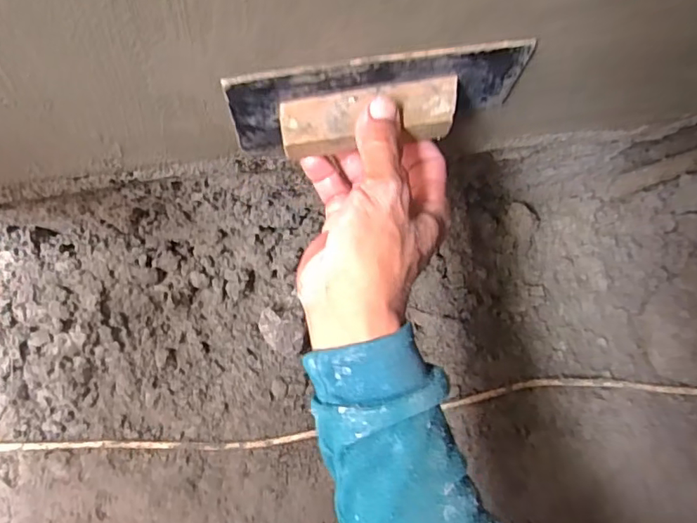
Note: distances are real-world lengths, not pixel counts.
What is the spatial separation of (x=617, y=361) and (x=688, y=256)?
0.137m

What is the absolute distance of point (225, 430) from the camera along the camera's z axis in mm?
533

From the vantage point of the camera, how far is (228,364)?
1.821 ft

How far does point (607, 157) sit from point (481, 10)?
1.167 feet

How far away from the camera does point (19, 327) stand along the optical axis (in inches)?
20.24

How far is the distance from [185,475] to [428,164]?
39.1 centimetres

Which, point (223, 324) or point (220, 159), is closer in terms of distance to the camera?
point (220, 159)

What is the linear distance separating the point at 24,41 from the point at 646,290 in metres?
0.606

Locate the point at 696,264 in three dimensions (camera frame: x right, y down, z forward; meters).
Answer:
(0.363, 0.003, 0.597)

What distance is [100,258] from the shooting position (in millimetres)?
530

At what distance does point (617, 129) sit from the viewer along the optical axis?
47.2 cm

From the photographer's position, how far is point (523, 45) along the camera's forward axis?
31.8cm

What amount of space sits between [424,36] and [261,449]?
41.2 cm

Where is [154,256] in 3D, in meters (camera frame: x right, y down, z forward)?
(-0.206, -0.006, 0.540)

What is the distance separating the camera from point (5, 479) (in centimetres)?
50.4

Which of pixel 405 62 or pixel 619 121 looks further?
pixel 619 121

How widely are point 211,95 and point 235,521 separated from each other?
1.305ft

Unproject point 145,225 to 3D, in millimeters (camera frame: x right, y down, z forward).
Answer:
(-214, -38, 534)

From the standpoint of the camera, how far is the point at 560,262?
1.966ft

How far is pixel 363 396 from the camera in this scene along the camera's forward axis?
281 mm

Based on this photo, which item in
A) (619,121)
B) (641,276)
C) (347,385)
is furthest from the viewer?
(641,276)

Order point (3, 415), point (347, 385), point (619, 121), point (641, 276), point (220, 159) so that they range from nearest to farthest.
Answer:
point (347, 385) → point (220, 159) → point (619, 121) → point (3, 415) → point (641, 276)
